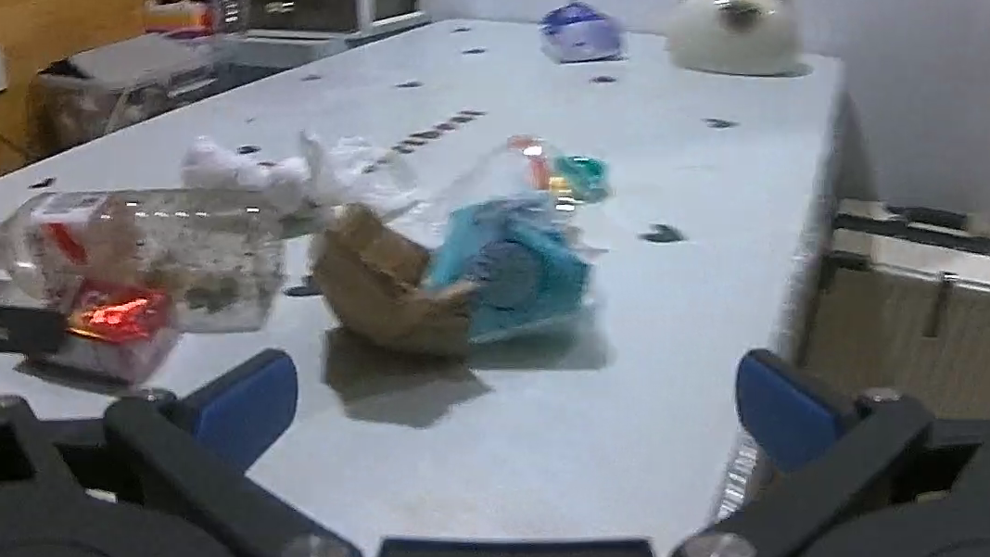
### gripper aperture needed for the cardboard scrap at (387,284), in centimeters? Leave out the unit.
5.3

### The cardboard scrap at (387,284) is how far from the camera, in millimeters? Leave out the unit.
290

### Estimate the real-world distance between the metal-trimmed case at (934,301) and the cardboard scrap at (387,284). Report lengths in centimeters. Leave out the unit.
78.3

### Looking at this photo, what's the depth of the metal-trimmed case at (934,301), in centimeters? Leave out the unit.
78.3

